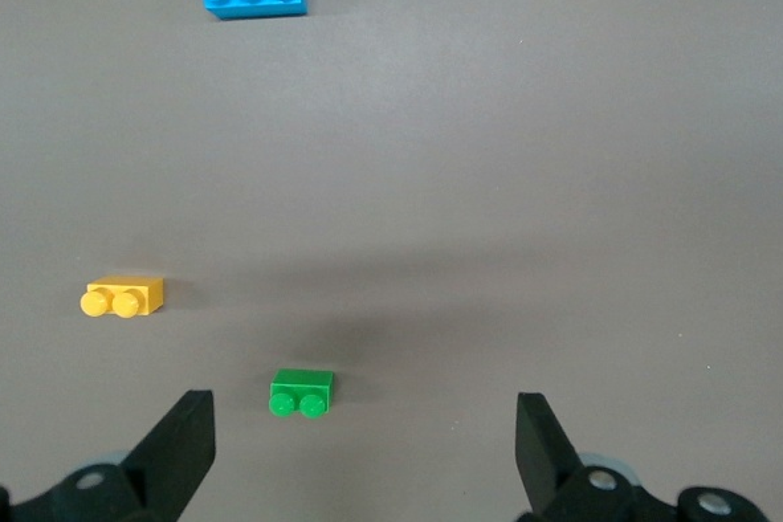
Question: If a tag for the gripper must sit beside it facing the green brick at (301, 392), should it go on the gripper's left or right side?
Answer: left

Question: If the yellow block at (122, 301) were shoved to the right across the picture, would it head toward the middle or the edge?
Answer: the middle

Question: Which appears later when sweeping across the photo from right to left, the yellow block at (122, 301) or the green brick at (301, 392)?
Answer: the yellow block

